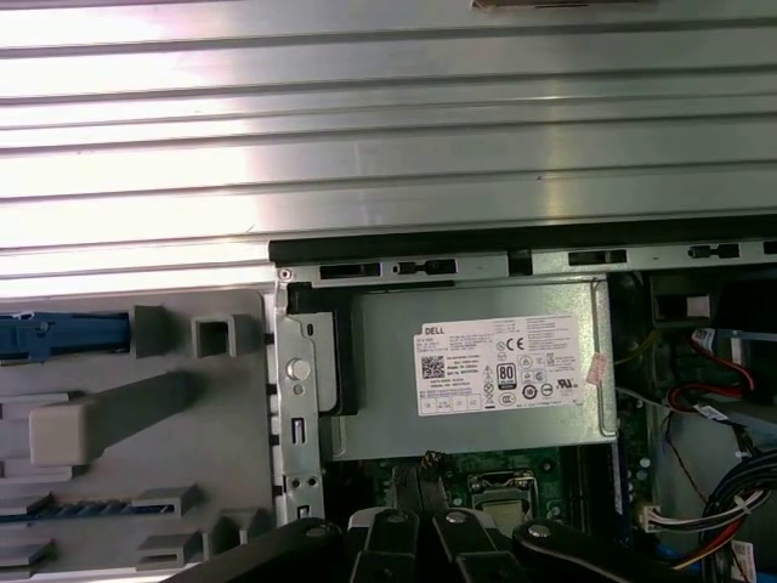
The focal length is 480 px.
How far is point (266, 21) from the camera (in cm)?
38.4
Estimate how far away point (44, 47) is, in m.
0.38
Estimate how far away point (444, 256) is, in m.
0.21
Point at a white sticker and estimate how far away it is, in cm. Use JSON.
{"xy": [503, 363], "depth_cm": 22.4}
